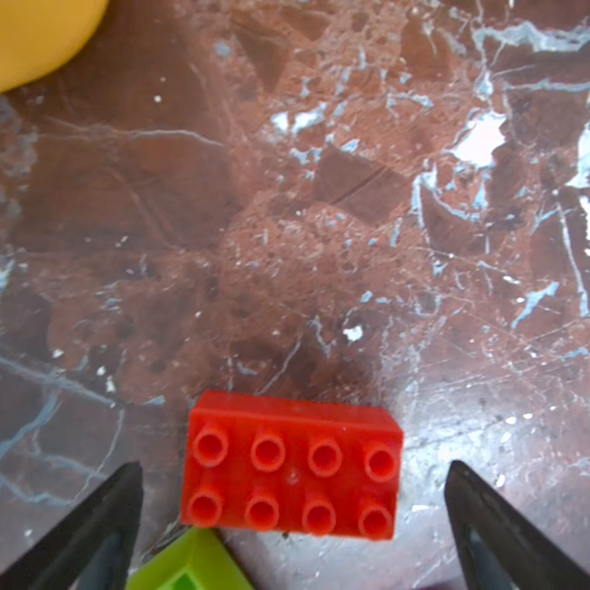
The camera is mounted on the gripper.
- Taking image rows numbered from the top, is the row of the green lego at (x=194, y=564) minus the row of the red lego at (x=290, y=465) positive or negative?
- positive
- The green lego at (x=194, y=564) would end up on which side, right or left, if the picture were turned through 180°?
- right
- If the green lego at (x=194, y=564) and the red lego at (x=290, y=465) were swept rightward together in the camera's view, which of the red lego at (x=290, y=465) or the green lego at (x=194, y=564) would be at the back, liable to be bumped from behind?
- the green lego
